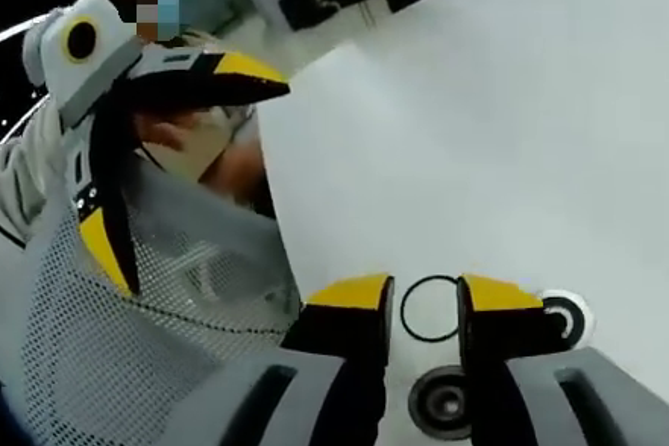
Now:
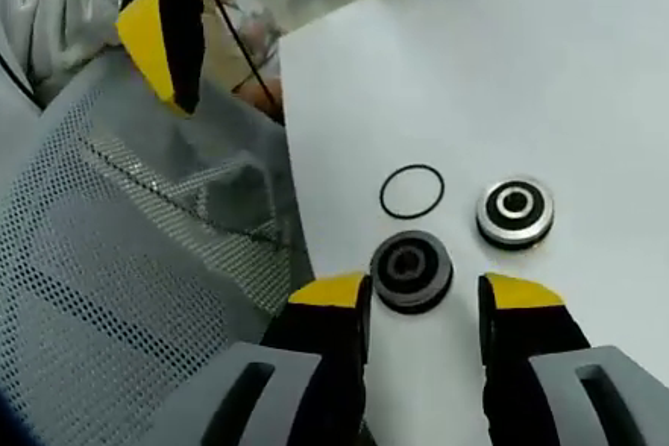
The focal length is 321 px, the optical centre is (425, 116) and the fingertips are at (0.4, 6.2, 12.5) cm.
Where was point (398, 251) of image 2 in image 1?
[435, 392]
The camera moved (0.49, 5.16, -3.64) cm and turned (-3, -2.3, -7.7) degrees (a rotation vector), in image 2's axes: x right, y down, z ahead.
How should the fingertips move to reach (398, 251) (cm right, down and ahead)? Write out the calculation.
In image 1: (435, 392)
Lens distortion: too large to triangulate
Depth ≈ 15.3 cm
Right of the camera ≈ -1.4 cm
Down from the camera ≈ 6.9 cm
From the fingertips = (right, down, depth) − fingertips = (-1.4, 6.9, 15.3) − (0.4, 6.2, 12.5) = (-1.8, 0.7, 2.8) cm
Between the fingers? no
